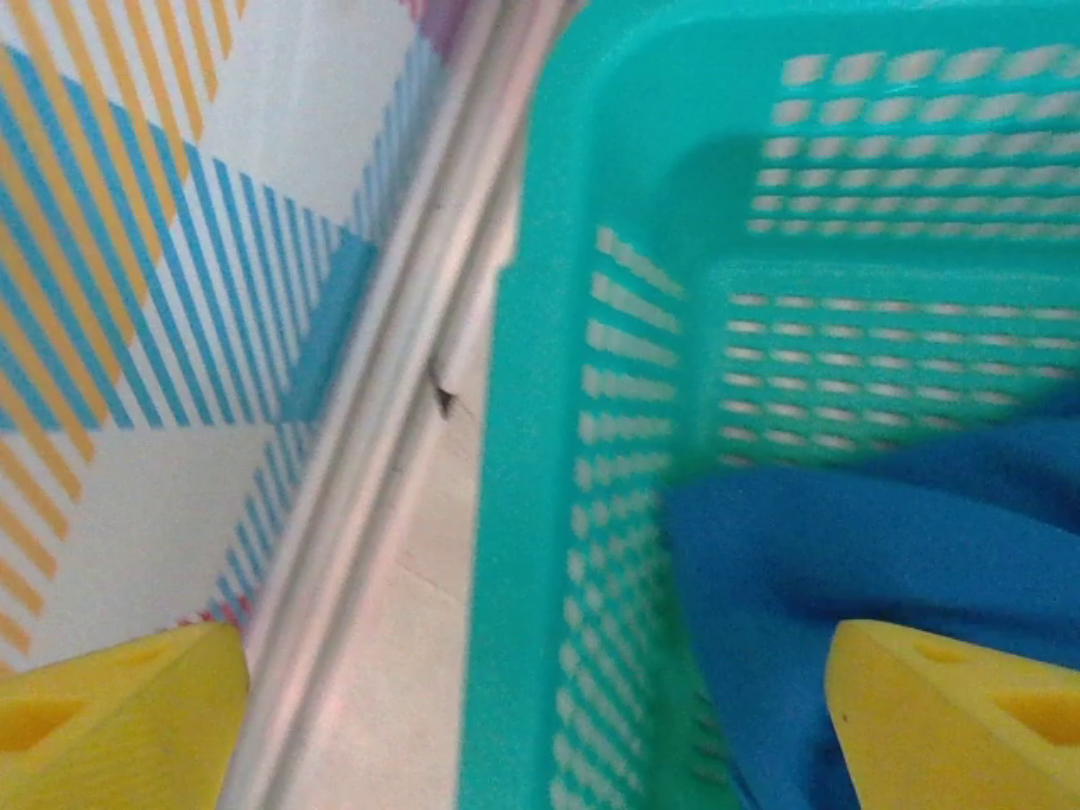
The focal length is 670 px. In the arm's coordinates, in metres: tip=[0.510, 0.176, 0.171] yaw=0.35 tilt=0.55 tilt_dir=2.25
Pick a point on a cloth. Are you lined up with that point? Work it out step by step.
Cloth: pixel (947, 535)
Going straight down, the gripper lands at: (582, 581)
Gap right in the image ≈ 0.086 m
Gap up in the image ≈ 0.007 m
Image right, in the arm's axes = (cos(yaw), sin(yaw)) = (cos(0.35), sin(0.35)) = (0.939, 0.343)
Image up, in the arm's axes = (-sin(yaw), cos(yaw)) = (-0.343, 0.939)
Move = gap right × image right + gap up × image up = 0.086 × (0.939, 0.343) + 0.007 × (-0.343, 0.939) = (0.078, 0.036) m
Target = tip + move = (0.510, 0.176) + (0.078, 0.036) = (0.588, 0.212) m
Distance to move = √(0.078² + 0.036²) = 0.086 m
Lined up (within 0.02 m)? 0.086 ≥ 0.02, so no
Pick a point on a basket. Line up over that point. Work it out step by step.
Basket: pixel (800, 220)
Going straight down, the gripper lands at: (582, 581)
Gap right in the image ≈ 0.061 m
Gap up in the image ≈ 0.097 m
Image right, in the arm's axes = (cos(yaw), sin(yaw)) = (cos(0.35), sin(0.35)) = (0.939, 0.343)
Image up, in the arm's axes = (-sin(yaw), cos(yaw)) = (-0.343, 0.939)
Move = gap right × image right + gap up × image up = 0.061 × (0.939, 0.343) + 0.097 × (-0.343, 0.939) = (0.024, 0.112) m
Target = tip + move = (0.510, 0.176) + (0.024, 0.112) = (0.534, 0.288) m
Distance to move = √(0.024² + 0.112²) = 0.115 m
Lined up before the move (within 0.02 m)? 0.115 ≥ 0.02, so no
